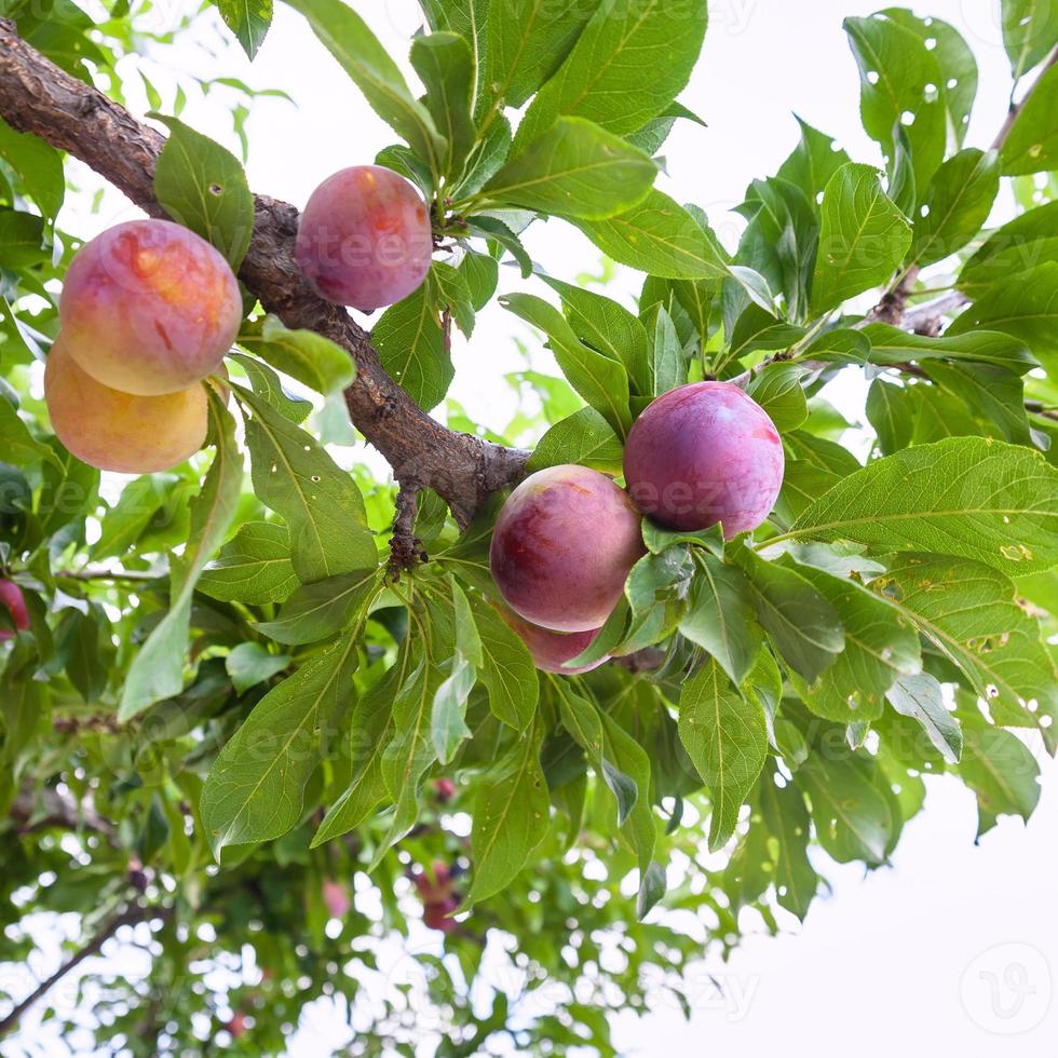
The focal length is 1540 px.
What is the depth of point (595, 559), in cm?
44.6
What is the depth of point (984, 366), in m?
0.582
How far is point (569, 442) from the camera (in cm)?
49.9
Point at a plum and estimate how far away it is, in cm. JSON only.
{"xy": [150, 307], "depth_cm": 39.7}
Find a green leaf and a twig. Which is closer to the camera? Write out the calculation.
Green leaf: pixel (186, 574), depth ≈ 41.1 cm
Twig: pixel (406, 532), depth ≈ 50.4 cm
Depths: 41.1 < 50.4
Answer: green leaf
